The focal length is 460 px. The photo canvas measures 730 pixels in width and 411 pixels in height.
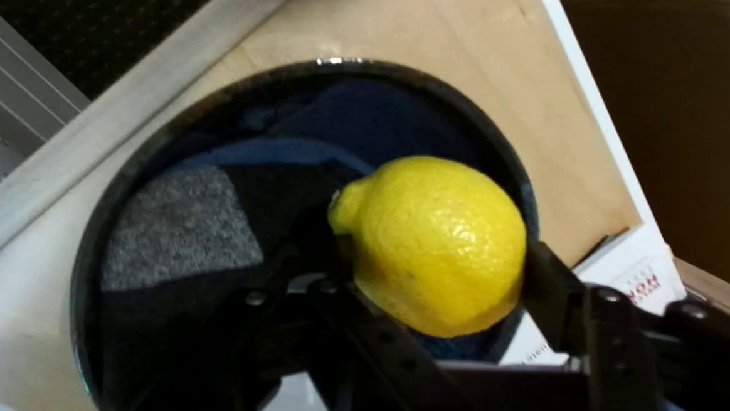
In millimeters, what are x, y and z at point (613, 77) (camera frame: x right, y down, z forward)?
(214, -110, 400)

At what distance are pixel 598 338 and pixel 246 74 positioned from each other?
173 mm

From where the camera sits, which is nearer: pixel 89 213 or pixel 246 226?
pixel 246 226

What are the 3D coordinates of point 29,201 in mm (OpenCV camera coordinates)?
(-149, -2, 202)

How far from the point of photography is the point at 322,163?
0.190 metres

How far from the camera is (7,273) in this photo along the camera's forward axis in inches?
8.29

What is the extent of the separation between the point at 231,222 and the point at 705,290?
12.82 inches

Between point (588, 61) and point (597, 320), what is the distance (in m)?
0.374

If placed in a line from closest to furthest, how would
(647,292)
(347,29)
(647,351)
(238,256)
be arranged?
(647,351), (238,256), (347,29), (647,292)

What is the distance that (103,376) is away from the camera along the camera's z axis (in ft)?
0.548

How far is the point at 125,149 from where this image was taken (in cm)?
20.5

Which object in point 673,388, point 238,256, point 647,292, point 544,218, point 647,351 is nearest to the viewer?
point 647,351

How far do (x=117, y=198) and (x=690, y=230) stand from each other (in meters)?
0.490

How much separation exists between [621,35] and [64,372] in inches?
17.24

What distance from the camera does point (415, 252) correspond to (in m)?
0.150

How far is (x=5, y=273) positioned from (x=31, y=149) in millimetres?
293

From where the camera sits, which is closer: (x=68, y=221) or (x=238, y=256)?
(x=238, y=256)

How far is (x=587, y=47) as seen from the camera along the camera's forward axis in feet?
1.330

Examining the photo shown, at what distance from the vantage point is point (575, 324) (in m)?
0.127

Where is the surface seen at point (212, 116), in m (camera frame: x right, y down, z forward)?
(-0.052, -0.031, 0.157)

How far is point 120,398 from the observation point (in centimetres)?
17.1

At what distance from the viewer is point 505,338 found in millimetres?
222

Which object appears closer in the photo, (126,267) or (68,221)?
(126,267)
